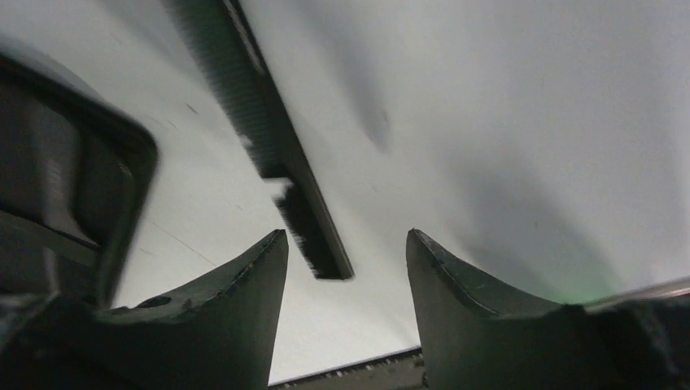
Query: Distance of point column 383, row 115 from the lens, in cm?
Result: Approx. 14.7 centimetres.
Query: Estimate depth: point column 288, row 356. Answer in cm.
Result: Approx. 30.1 centimetres.
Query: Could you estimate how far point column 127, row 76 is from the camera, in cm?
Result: Approx. 14.8 centimetres.
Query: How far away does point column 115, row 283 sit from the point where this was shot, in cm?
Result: Approx. 24.7 centimetres.
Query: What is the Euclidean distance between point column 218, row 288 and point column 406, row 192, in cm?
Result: Approx. 11.0 centimetres.
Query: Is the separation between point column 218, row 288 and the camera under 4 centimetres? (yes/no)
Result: No.
